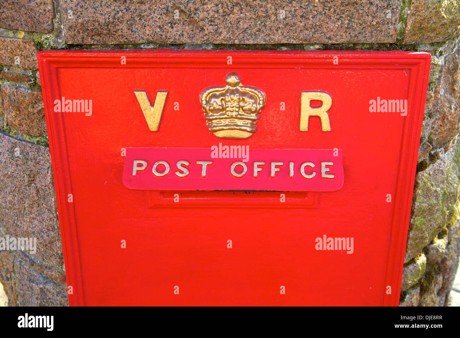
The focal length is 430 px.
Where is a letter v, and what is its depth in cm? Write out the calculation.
Location: (151, 109)
Edge pixels: (144, 90), (155, 131)
Size in the image = sqrt((155 - 144)^2 + (131 - 90)^2) = 42 px
True size ≈ 4.2 cm
Distance = focal length * true size / size in the image = 430 * 4.2 / 42 = 43.0 cm
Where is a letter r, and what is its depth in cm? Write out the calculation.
Location: (315, 111)
Edge pixels: (314, 91), (321, 130)
Size in the image = sqrt((321 - 314)^2 + (130 - 91)^2) = 40 px
True size ≈ 3.9 cm
Distance = focal length * true size / size in the image = 430 * 3.9 / 40 = 41.9 cm
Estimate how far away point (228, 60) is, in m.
0.414
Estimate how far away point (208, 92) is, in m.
0.420
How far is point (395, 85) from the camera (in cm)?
42.3
